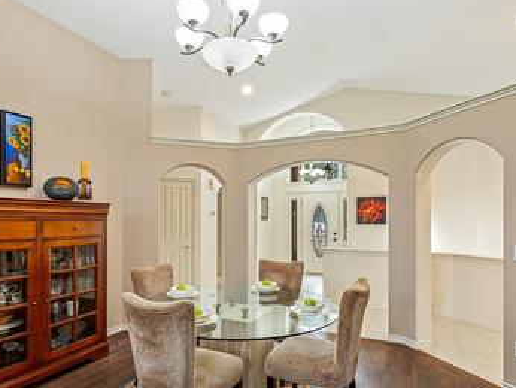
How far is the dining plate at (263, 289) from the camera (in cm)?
332.0
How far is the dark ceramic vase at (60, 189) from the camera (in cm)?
342.8
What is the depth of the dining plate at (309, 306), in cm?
271.0
